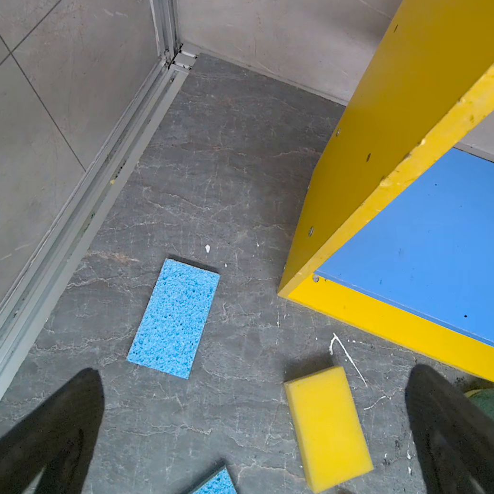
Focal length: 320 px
Operator: Direction check: does moving the blue sponge @ (169, 332) to the yellow sponge @ (325, 417) mean going left or right in the image?
Robot: right
Operator: Up or down in the image: which way must the yellow sponge @ (325, 417) move to reach the blue sponge @ (169, 332)?
Robot: up
